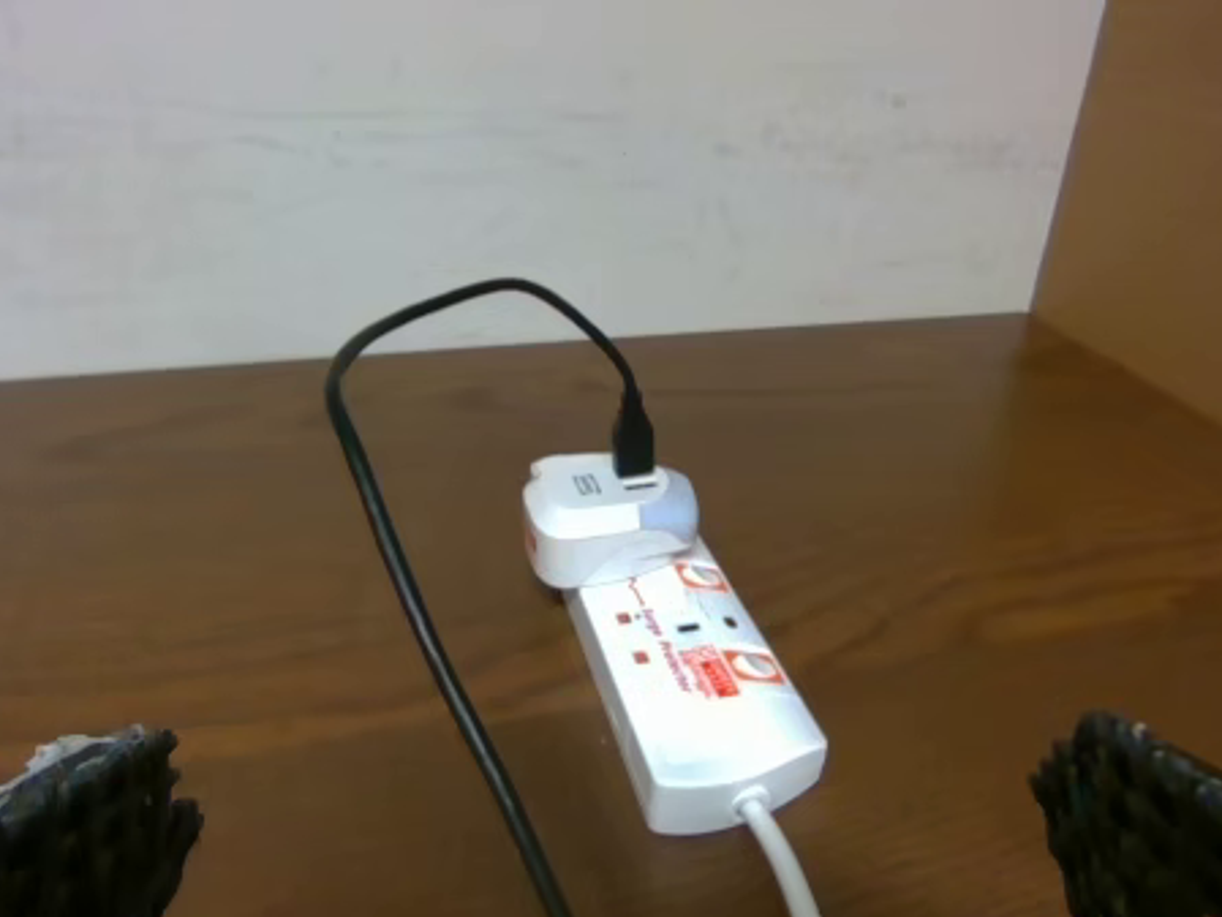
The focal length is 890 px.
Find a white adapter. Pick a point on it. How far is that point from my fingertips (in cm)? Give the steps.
Where the fingertips would meet: at (591, 810), depth ≈ 9.5 cm
White adapter: at (605, 521), depth ≈ 34.9 cm
Ahead = object depth - fingertip depth = 34.9 - 9.5 = 25.4 cm
Right of the fingertips ≈ 0.5 cm
Down from the fingertips ≈ -2.1 cm
Total distance = √(ahead² + right² + down²) = √(25.4² + 0.5² + (-2.1)²) = 25.5 cm
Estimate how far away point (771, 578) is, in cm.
40.3
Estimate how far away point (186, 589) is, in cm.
38.7
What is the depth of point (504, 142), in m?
0.561
